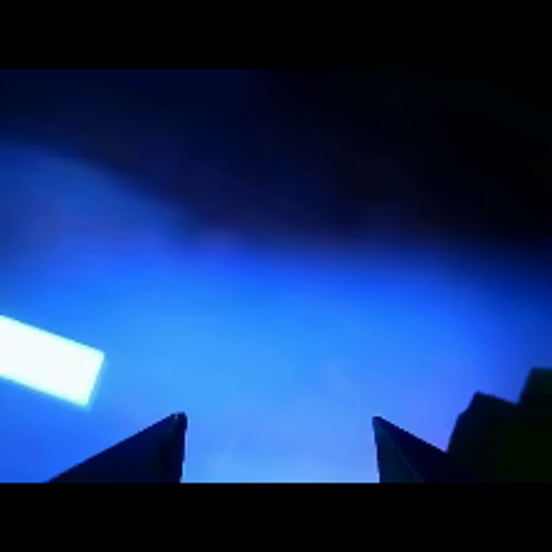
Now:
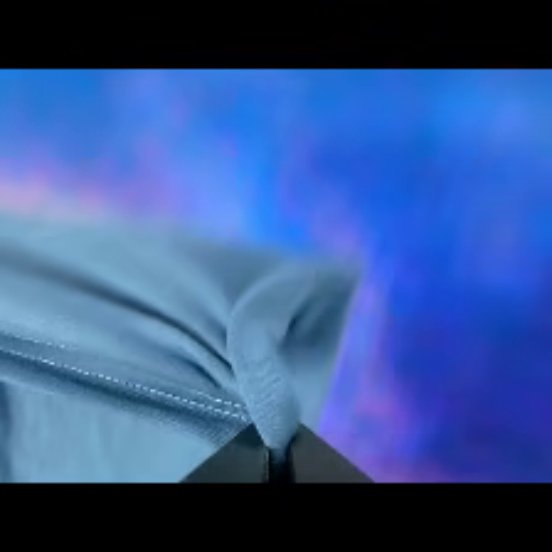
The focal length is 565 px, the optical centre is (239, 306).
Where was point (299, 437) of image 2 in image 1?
on the gripper
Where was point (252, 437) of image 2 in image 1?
on the gripper
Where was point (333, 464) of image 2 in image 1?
on the gripper
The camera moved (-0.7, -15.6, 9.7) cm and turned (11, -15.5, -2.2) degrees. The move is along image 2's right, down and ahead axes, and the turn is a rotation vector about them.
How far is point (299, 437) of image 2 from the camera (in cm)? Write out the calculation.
Same point in image 1: it moves with the camera, so can't triangulate
Depth by eye ≈ 16.8 cm
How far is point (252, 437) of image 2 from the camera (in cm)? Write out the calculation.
Same point in image 1: it moves with the camera, so can't triangulate
Depth by eye ≈ 16.8 cm
